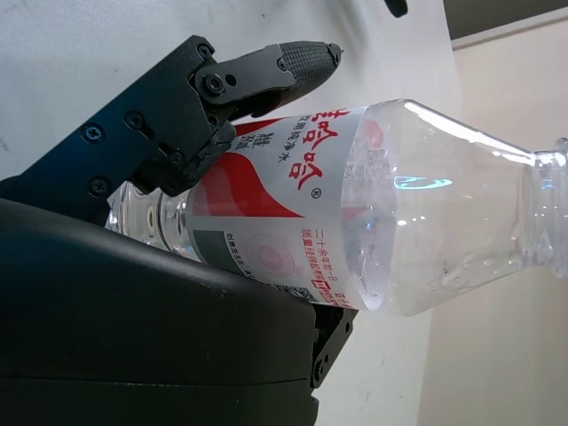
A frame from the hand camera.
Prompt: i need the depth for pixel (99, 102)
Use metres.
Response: approx. 0.155 m

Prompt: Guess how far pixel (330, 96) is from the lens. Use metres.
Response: approx. 0.326 m

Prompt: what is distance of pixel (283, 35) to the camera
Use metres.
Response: approx. 0.278 m

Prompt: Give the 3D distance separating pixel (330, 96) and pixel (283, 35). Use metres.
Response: approx. 0.073 m

